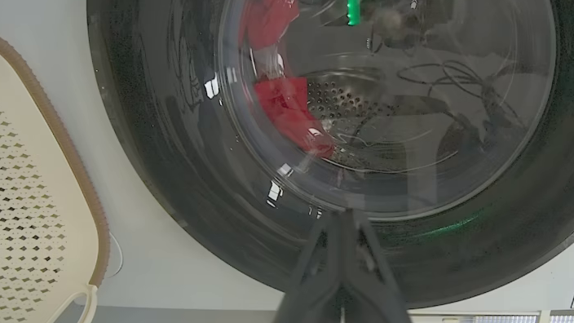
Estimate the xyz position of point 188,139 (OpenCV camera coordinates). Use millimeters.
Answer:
(-83, -19, 363)

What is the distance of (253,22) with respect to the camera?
0.391 meters

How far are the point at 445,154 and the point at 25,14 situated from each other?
1.336 feet

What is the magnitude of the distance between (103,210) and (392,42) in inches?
14.29

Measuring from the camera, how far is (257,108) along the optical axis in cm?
41.6

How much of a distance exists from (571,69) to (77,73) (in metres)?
0.433

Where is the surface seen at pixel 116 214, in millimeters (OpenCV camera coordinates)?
(-189, 60, 482)

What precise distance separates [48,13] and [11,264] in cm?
27.5

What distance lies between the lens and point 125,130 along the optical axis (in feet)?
1.196

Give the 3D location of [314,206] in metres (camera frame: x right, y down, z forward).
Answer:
(0.028, 0.045, 0.400)

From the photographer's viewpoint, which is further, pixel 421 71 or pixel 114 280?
pixel 114 280

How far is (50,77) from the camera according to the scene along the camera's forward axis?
0.413 m

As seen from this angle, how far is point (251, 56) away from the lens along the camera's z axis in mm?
413

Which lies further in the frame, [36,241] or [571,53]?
[36,241]

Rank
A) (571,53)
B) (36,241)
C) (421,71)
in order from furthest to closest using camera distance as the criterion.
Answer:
(36,241)
(421,71)
(571,53)

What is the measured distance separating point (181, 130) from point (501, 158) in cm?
28.3

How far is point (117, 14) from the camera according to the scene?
322mm

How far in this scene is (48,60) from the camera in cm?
40.4

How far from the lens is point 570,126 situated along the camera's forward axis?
289 mm

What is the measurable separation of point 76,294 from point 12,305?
0.193 feet

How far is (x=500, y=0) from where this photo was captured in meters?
0.294

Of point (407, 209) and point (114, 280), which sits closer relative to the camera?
point (407, 209)

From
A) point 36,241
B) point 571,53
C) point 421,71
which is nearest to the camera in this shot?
point 571,53
